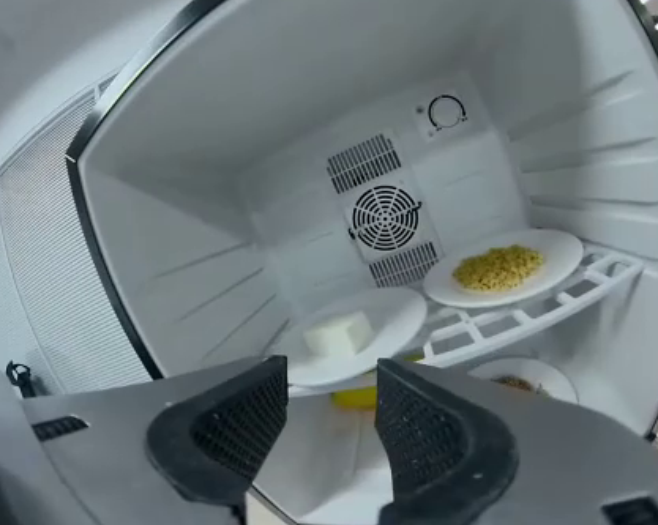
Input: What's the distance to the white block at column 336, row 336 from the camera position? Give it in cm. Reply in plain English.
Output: It's roughly 19.0cm from the lens.
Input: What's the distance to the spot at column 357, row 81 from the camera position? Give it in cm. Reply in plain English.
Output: It's roughly 19.2cm from the lens.
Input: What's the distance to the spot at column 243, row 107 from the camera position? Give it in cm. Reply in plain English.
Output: It's roughly 16.7cm from the lens.
